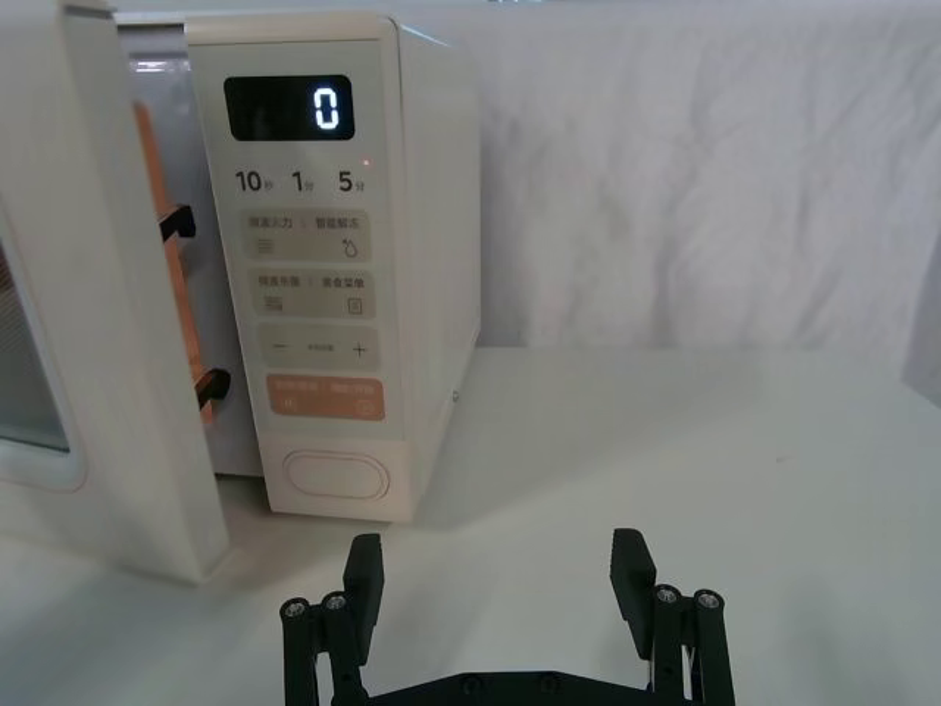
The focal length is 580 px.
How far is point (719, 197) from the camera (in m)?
0.561
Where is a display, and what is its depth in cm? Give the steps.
Pixel: (272, 109)
Endpoints: (227, 108), (352, 108)
Size in the image = 352 - 227 = 125 px
Physical size ~ 5.1 cm
Distance = focal length * physical size / size in the image = 580 * 5.1 / 125 = 23.7 cm
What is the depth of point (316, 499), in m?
0.309
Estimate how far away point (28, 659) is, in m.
0.247
